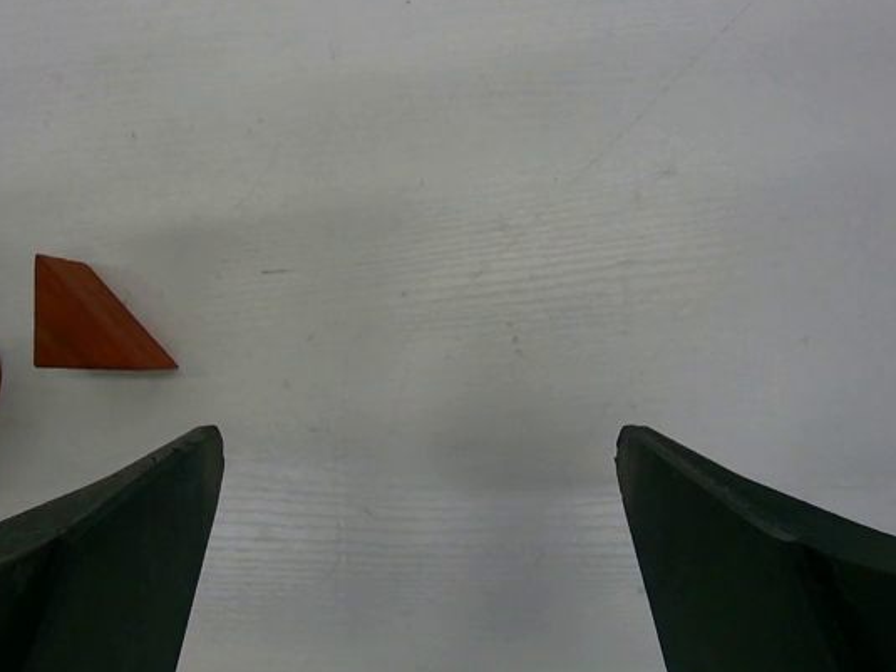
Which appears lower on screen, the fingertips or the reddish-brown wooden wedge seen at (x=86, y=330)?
In the camera image, the fingertips appear lower than the reddish-brown wooden wedge seen at (x=86, y=330).
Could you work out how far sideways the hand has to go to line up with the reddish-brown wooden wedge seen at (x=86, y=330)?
11.9 centimeters left, approximately.
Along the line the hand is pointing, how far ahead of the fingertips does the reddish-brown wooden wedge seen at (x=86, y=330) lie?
Around 7.0 centimeters forward.
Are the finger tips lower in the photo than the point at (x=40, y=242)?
Yes.
